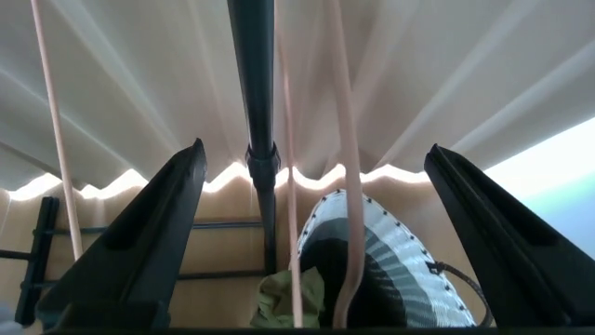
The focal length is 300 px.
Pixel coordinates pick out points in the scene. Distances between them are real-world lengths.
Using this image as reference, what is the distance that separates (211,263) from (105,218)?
0.370 metres

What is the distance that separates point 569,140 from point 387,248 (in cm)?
51.5

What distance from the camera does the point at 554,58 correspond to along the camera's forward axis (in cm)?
54.7

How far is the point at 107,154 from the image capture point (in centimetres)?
75.3

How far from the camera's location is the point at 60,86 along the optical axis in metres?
0.482

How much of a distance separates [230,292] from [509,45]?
0.925 metres

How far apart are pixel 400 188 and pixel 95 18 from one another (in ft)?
3.304

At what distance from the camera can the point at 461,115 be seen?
75.9 centimetres

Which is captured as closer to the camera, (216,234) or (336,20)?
(336,20)

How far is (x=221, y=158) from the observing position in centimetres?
88.3

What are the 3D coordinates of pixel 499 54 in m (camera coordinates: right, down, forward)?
(0.386, -0.216, 0.560)

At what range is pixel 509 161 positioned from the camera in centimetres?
89.6

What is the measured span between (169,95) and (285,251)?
0.589 metres

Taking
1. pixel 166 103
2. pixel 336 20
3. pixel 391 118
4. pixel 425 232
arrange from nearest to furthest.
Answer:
1. pixel 336 20
2. pixel 166 103
3. pixel 391 118
4. pixel 425 232

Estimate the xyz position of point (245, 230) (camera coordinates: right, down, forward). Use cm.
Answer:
(-16.0, 19.8, 96.8)

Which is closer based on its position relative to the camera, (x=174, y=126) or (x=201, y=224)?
(x=174, y=126)

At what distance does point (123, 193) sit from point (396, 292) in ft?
2.929

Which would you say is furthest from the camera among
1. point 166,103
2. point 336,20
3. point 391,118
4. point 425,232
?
point 425,232

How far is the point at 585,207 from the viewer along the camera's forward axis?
2.337 ft

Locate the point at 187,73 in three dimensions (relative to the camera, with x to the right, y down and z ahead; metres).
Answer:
(-0.183, -0.160, 0.505)

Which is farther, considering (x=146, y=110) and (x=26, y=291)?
(x=26, y=291)

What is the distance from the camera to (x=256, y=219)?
0.980 metres

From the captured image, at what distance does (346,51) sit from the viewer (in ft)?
1.735
